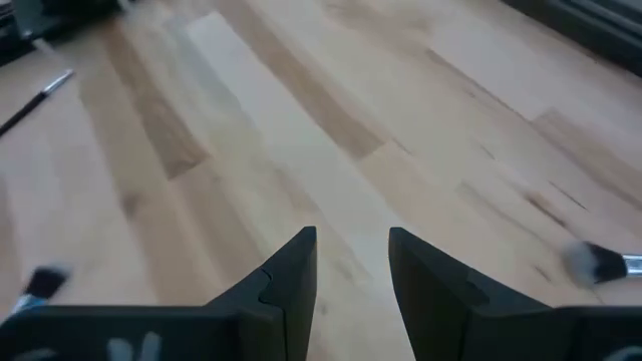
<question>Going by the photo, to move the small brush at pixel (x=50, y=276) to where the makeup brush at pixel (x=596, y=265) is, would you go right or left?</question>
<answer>right</answer>
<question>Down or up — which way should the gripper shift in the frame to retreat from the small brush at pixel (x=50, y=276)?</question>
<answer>up</answer>
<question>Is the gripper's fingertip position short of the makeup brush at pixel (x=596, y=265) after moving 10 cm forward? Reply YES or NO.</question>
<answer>NO</answer>
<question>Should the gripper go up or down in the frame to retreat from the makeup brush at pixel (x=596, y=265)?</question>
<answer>up</answer>
